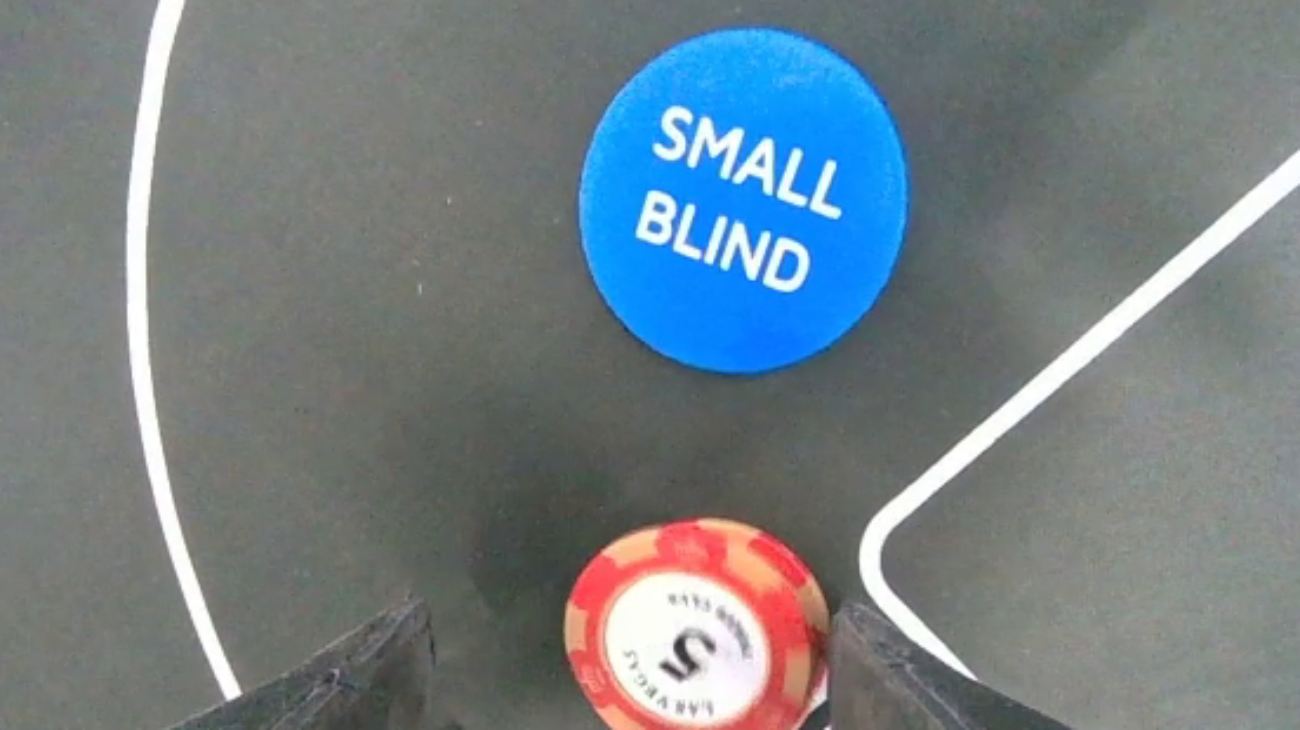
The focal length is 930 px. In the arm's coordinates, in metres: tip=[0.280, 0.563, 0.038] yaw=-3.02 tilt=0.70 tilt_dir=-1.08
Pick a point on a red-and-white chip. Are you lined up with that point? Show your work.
Red-and-white chip: at (698, 615)
Going straight down, the gripper lands at: (625, 624)
Gap right in the image ~ 0.013 m
Gap up in the image ~ 0.004 m
Image right, in the arm's axes = (cos(yaw), sin(yaw)) = (cos(-3.02), sin(-3.02)) = (-0.993, -0.121)
Image up, in the arm's axes = (-sin(yaw), cos(yaw)) = (0.121, -0.993)
Move = gap right * image right + gap up * image up = 0.013 * (-0.993, -0.121) + 0.004 * (0.121, -0.993) = (-0.012, -0.006) m
Target = tip + move = (0.280, 0.563) + (-0.012, -0.006) = (0.268, 0.557) m
Distance to move = sqrt((-0.012)**2 + (-0.006)**2) = 0.013 m
Lined up (within 0.02 m)? 0.013 < 0.02, so yes
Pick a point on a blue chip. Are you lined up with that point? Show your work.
Blue chip: at (745, 161)
Going straight down, the gripper lands at: (625, 624)
Gap right in the image ~ 0.017 m
Gap up in the image ~ 0.070 m
Image right, in the arm's axes = (cos(yaw), sin(yaw)) = (cos(-3.02), sin(-3.02)) = (-0.993, -0.121)
Image up, in the arm's axes = (-sin(yaw), cos(yaw)) = (0.121, -0.993)
Move = gap right * image right + gap up * image up = 0.017 * (-0.993, -0.121) + 0.070 * (0.121, -0.993) = (-0.008, -0.072) m
Target = tip + move = (0.280, 0.563) + (-0.008, -0.072) = (0.272, 0.491) m
Distance to move = sqrt((-0.008)**2 + (-0.072)**2) = 0.072 m
Lined up (within 0.02 m)? 0.072 >= 0.02, so no
